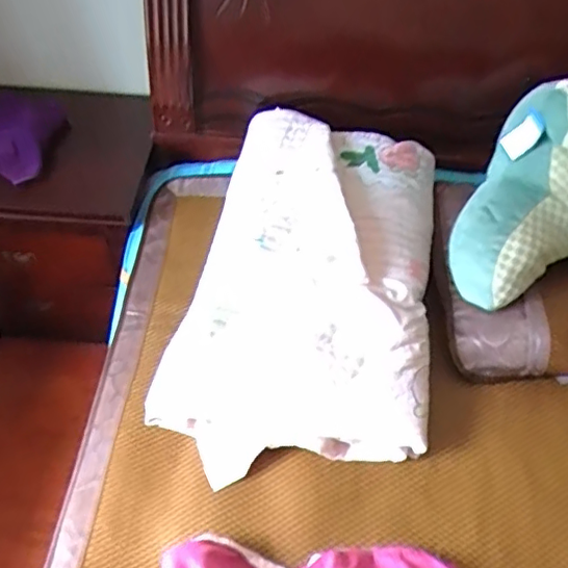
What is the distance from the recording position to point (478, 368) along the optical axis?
98.2cm

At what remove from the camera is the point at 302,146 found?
1.104 metres

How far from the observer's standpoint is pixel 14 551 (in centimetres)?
120.2

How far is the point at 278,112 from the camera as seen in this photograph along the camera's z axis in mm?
1137

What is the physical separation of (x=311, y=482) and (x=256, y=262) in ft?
1.136

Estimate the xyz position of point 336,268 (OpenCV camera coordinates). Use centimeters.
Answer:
(8.4, -2.4, 99.3)

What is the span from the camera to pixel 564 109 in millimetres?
968

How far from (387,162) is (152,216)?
0.463 meters

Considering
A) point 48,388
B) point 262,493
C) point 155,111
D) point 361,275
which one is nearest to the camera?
point 262,493

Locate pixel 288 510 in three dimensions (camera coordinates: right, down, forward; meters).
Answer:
(0.007, 0.316, 0.866)

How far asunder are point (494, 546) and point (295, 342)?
0.387 m

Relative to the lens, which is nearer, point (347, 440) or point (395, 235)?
point (347, 440)

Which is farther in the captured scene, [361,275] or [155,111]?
[155,111]

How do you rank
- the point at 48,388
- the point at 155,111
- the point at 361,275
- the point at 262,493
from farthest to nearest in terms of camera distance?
1. the point at 48,388
2. the point at 155,111
3. the point at 361,275
4. the point at 262,493

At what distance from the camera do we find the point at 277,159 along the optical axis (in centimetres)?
109.3

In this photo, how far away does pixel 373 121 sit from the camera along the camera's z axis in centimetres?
129.4

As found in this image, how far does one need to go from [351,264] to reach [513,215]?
0.264 m

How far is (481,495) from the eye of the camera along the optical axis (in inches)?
34.75

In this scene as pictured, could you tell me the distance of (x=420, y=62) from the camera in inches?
49.58

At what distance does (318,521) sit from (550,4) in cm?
105.3

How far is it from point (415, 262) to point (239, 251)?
284 mm

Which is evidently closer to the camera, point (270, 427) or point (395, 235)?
point (270, 427)

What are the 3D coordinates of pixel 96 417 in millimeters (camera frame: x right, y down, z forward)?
(-293, 209, 971)
